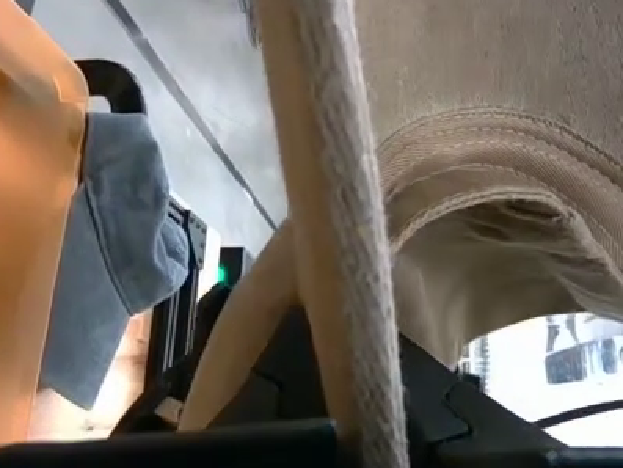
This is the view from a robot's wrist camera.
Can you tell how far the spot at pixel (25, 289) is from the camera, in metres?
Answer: 0.340 m
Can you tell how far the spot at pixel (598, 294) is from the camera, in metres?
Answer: 0.161 m
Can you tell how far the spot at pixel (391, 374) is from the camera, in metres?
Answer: 0.064 m
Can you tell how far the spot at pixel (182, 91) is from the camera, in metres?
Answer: 2.607 m
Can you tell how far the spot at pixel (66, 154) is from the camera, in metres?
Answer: 0.350 m
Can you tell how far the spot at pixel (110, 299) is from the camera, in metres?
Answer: 0.371 m
